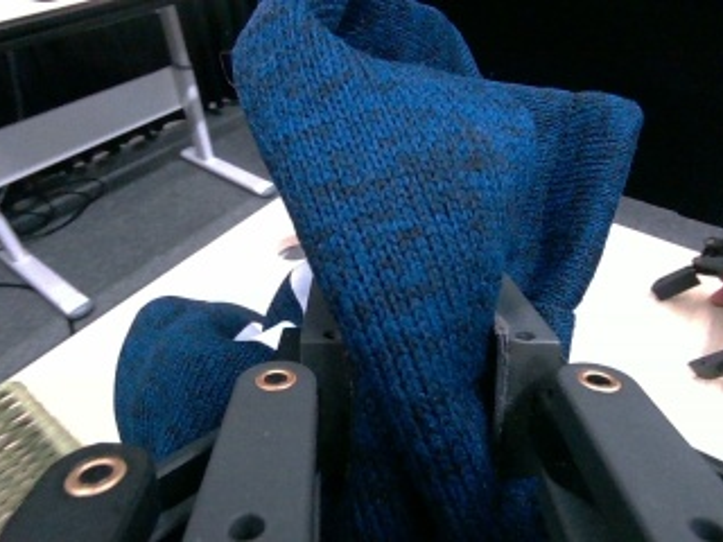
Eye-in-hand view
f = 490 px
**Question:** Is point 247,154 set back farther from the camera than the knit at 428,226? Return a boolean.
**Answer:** True

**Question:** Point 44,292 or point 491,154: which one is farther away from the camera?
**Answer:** Point 44,292 is farther.

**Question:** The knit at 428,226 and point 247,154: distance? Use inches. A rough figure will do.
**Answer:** Around 82 inches, point to point.

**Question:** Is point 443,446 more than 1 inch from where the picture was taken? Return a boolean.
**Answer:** True

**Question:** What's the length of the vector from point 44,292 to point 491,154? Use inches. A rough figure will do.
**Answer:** The distance is about 66 inches.

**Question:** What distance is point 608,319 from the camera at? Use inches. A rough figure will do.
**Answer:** 18 inches from the camera.

